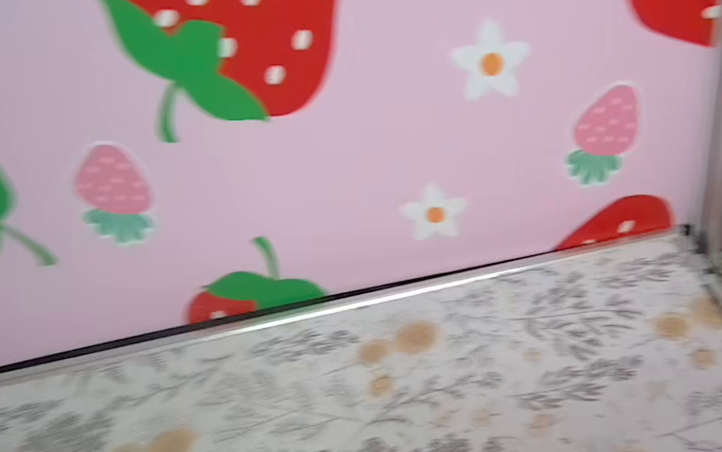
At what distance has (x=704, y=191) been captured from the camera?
0.486m

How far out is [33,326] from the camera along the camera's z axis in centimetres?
63.8

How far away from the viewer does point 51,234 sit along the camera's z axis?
0.581 m

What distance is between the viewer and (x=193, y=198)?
21.82 inches

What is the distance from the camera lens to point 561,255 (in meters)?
0.530

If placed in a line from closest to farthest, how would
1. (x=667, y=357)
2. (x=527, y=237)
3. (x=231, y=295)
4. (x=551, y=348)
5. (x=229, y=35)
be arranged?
(x=667, y=357)
(x=551, y=348)
(x=229, y=35)
(x=527, y=237)
(x=231, y=295)

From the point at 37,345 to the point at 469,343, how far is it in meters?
0.461

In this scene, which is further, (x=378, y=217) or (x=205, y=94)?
(x=378, y=217)

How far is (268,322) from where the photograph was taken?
0.572 meters

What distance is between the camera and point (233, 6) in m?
0.460

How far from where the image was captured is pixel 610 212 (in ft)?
1.723

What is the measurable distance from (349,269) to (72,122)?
26.0 centimetres

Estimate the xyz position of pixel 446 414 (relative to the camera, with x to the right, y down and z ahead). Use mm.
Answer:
(68, 139, 418)

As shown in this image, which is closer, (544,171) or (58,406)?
(544,171)

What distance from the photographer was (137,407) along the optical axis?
0.530 metres

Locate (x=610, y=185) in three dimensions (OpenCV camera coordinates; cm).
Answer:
(24.9, -3.9, 51.0)

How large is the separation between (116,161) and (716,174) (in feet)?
1.774

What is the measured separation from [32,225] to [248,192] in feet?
0.640

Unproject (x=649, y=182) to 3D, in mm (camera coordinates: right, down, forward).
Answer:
(288, -42, 505)

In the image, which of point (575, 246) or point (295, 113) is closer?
point (295, 113)

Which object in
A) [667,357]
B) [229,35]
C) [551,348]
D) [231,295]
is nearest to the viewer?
[667,357]

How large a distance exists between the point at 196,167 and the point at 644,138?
41.2cm

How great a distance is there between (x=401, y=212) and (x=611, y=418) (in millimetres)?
269
